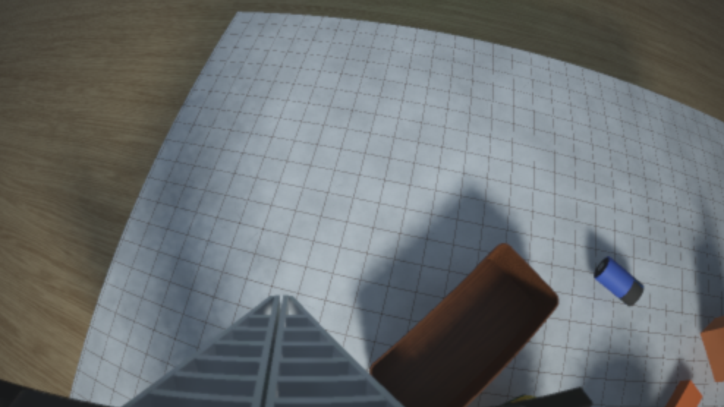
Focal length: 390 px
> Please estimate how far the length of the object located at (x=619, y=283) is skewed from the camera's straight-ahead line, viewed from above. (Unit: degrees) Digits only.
49
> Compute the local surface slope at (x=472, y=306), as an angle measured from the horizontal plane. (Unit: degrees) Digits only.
0
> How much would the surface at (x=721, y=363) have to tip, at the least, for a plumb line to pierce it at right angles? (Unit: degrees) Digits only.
90
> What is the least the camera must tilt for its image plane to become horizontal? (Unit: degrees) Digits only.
23
